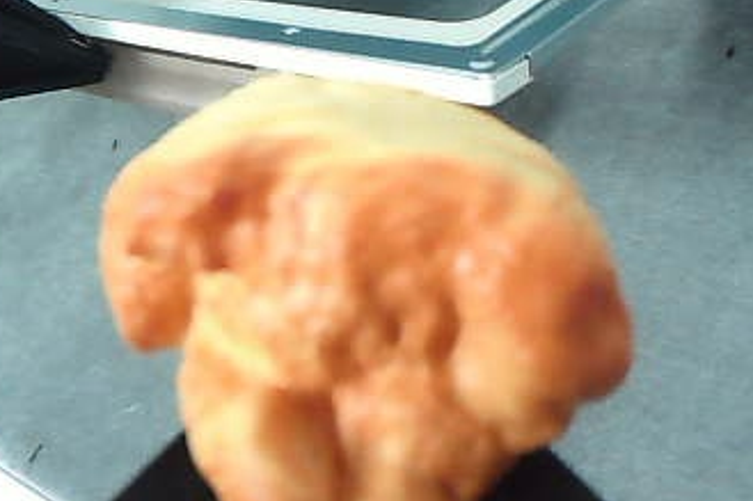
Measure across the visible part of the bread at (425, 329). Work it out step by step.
Physical span ≈ 3.9 cm
Edges: (193, 456), (603, 233)
Span in the image = √((603 - 193)² + (456 - 233)²) = 467 px
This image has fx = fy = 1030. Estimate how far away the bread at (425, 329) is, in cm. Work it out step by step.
Depth = focal length × physical span / span in the image = 1030 × 3.9 / 467 = 8.6 cm
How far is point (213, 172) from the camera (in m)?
0.085
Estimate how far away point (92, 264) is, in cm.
49.3
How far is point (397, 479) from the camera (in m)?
0.079
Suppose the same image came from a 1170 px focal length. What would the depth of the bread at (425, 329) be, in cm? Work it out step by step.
Depth = focal length × physical span / span in the image = 1170 × 3.9 / 467 = 9.8 cm
